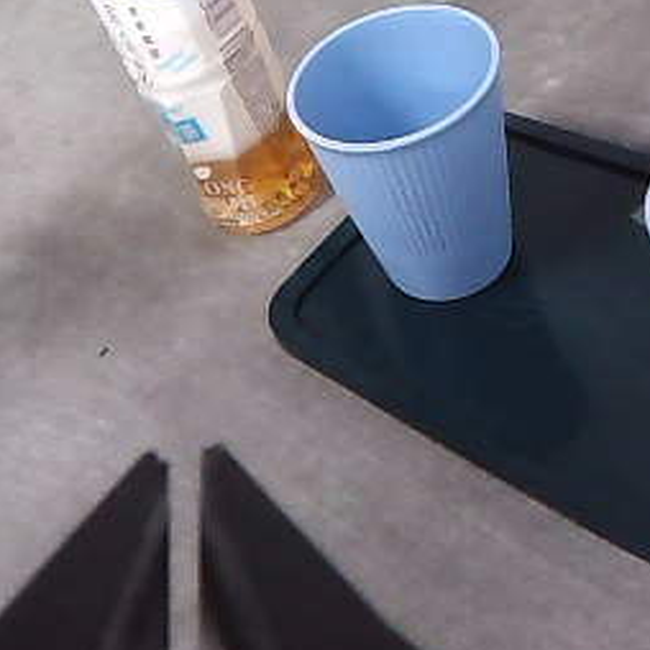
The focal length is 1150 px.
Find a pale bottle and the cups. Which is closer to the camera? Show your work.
Pale bottle: pixel (185, 24), depth ≈ 49.2 cm
Cups: pixel (408, 139), depth ≈ 41.8 cm
Compare the depths: 41.8 < 49.2
Closer: cups
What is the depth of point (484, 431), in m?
0.443
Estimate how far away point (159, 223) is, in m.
0.604
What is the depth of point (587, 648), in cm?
38.0
